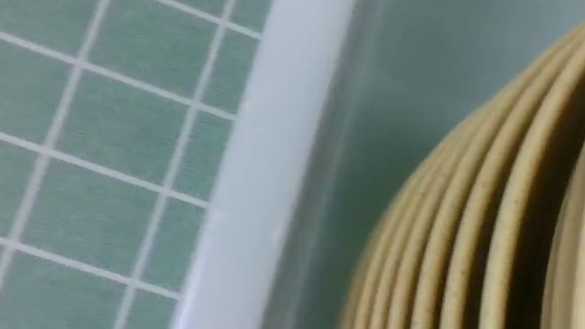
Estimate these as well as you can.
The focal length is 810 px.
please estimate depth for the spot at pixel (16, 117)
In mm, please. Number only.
341

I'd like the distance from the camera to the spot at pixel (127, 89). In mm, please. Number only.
348

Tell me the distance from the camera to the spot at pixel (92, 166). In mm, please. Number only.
339

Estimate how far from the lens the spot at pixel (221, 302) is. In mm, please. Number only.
198

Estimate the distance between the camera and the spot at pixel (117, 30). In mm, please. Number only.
354

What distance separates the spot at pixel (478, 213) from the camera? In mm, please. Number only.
137

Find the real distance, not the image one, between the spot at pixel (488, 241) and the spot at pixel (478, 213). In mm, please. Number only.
5

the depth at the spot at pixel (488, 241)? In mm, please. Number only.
134

